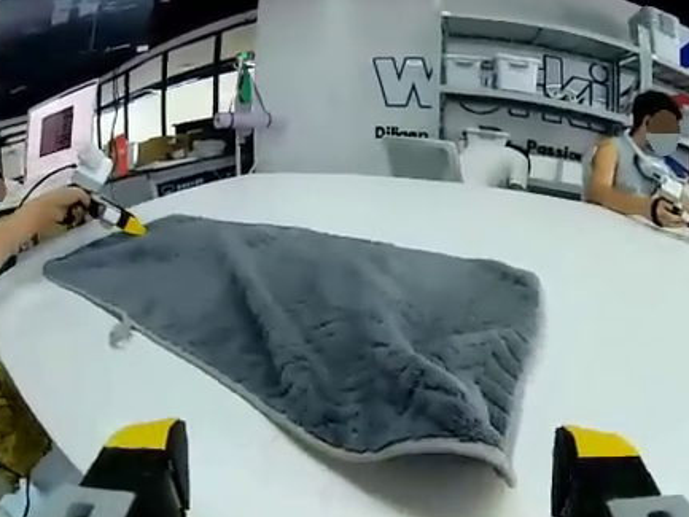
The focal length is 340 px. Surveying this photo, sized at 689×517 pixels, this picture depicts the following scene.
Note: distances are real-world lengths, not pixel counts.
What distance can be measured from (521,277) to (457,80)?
2.061 metres

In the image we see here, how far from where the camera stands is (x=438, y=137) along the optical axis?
2558 millimetres

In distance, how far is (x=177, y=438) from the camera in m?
0.089

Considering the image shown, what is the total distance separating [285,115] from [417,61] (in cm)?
123.8

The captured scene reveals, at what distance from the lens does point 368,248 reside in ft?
1.461

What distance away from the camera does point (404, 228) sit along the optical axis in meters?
0.570

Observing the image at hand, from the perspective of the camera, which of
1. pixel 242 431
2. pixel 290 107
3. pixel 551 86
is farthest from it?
pixel 290 107

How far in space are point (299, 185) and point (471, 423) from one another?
0.962 metres

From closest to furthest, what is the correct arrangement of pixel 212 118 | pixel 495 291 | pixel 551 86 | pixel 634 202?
pixel 495 291 → pixel 634 202 → pixel 551 86 → pixel 212 118

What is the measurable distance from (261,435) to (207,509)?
0.060 m

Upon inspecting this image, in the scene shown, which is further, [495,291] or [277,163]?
[277,163]

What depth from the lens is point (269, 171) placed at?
2973 millimetres

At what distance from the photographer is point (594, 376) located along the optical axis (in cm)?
19.8

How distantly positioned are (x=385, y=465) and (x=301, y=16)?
3199 mm

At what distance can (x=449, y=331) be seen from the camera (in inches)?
10.16

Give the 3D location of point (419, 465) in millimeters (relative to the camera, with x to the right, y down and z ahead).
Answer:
(39, 112, 153)

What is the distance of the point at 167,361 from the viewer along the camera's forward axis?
0.236 meters

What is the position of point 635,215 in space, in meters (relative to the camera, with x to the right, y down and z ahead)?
(0.960, -0.154, 0.795)

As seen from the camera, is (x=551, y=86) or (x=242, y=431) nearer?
(x=242, y=431)

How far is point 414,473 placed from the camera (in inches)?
5.84

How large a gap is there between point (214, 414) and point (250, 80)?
2.790m

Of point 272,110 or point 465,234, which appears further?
point 272,110

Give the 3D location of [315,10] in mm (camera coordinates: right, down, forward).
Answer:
(-299, -2173, 2339)
